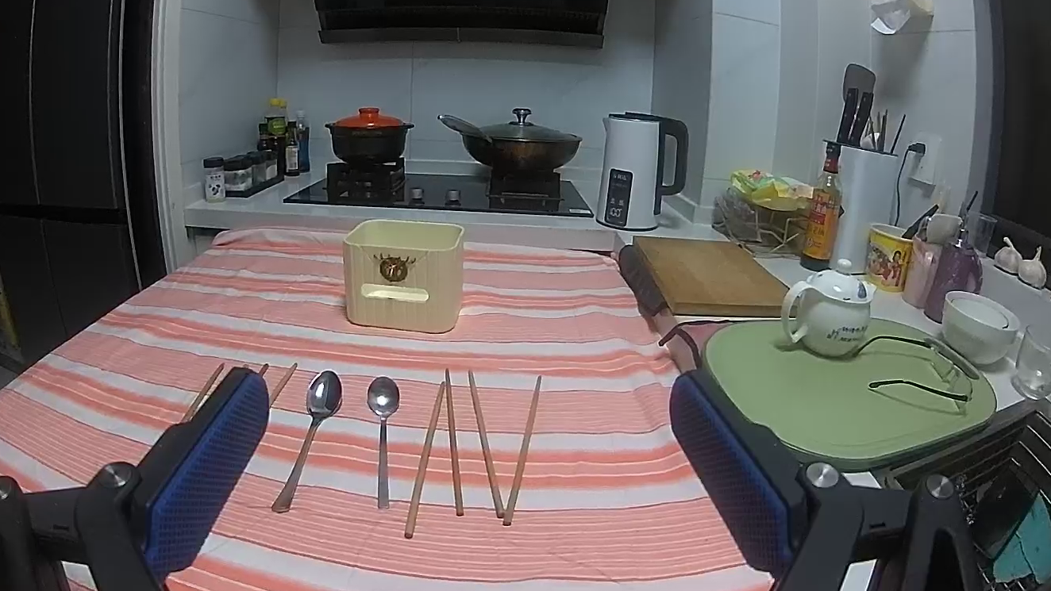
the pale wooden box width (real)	6.5 inches.
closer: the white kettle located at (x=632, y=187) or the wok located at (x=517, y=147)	The white kettle.
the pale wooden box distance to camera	26.0 inches.
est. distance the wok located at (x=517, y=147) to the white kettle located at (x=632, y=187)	12.3 inches.
